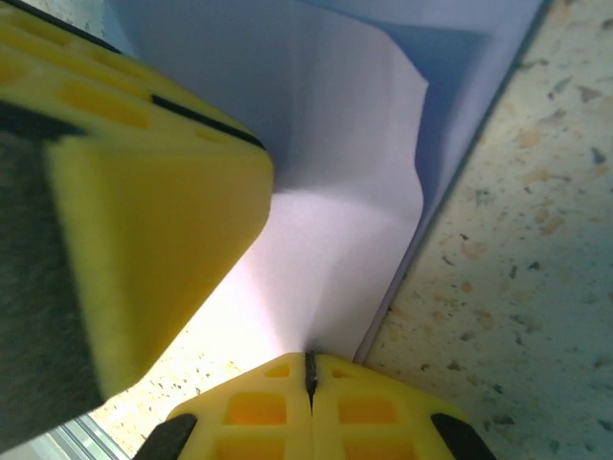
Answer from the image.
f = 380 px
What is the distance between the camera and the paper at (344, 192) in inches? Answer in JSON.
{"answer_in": 2.9}
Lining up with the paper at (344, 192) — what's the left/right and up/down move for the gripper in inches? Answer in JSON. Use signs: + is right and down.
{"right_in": 0.2, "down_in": -1.9}
